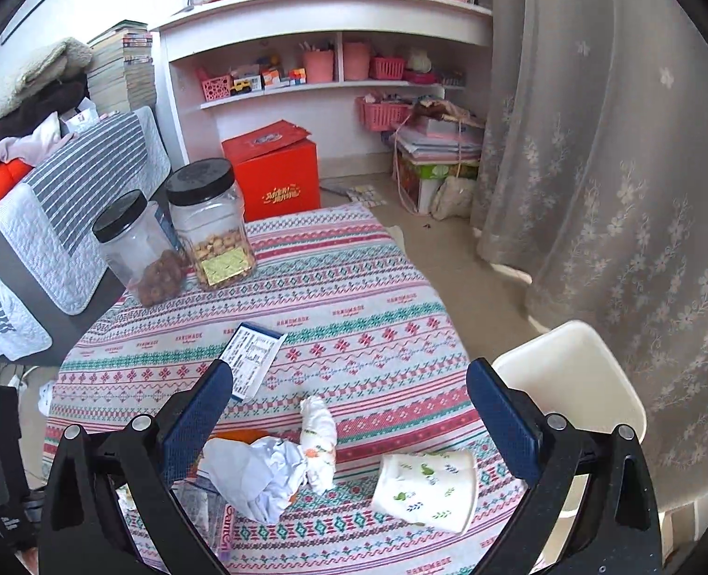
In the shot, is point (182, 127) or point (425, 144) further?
point (425, 144)

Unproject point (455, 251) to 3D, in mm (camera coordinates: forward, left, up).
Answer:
(847, -313, 112)

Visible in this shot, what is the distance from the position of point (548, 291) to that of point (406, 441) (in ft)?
1.684

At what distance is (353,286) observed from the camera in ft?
1.273

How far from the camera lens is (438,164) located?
2.704 ft

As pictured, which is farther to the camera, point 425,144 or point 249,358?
point 425,144

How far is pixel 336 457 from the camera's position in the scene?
9.41 inches

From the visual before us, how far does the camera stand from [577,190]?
41.9 centimetres

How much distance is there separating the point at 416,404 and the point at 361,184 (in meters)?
1.033

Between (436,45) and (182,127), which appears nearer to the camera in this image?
(182,127)

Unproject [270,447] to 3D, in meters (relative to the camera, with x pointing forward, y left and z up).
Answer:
(0.216, 0.072, -0.140)

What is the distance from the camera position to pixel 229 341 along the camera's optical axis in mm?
310

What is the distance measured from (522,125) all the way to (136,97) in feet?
3.723

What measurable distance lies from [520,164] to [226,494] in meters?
0.766

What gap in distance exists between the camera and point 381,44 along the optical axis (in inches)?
30.21

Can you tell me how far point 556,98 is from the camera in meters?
0.403

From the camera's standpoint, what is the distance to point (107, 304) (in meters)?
0.522

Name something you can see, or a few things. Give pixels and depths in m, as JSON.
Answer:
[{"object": "paper cup", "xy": [423, 486], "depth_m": 0.175}, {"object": "bin", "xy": [580, 379], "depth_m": 0.334}, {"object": "paper ball", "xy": [257, 475], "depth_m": 0.161}, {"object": "card box", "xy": [253, 356], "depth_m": 0.295}]
